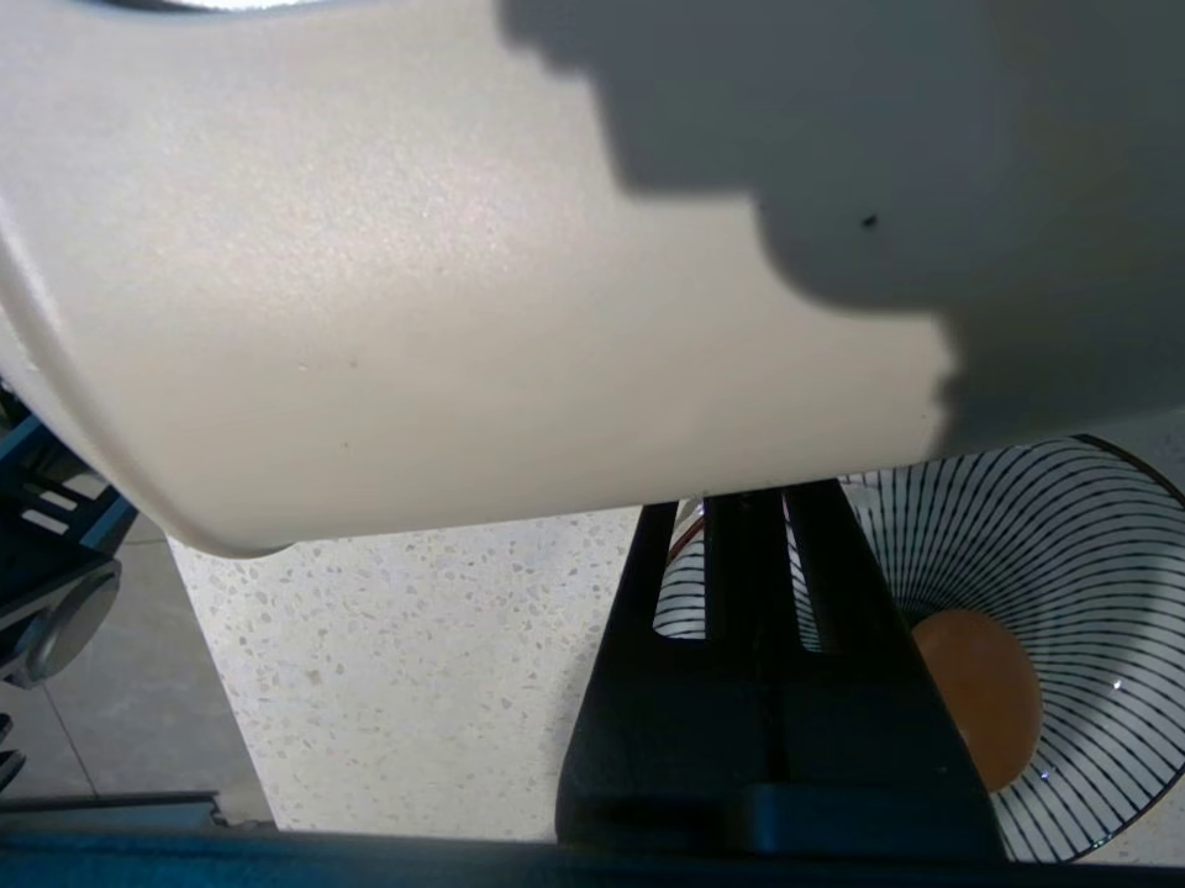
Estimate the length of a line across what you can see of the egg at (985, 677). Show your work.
Physical size ≈ 4.7 cm
Edge pixels: (952, 609), (1027, 763)
Size in the image = √((1027 − 952)² + (763 − 609)²) = 171 px
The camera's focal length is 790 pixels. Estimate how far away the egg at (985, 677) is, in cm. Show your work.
Distance from the camera = focal length × physical size ÷ size in the image = 790 × 4.7 ÷ 171 = 21.7 cm
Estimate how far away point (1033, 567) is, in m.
0.24
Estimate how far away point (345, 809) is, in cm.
29.7
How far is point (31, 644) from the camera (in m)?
0.63
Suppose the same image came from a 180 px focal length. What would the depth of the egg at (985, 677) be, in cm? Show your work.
Distance from the camera = focal length × physical size ÷ size in the image = 180 × 4.7 ÷ 171 = 4.9 cm
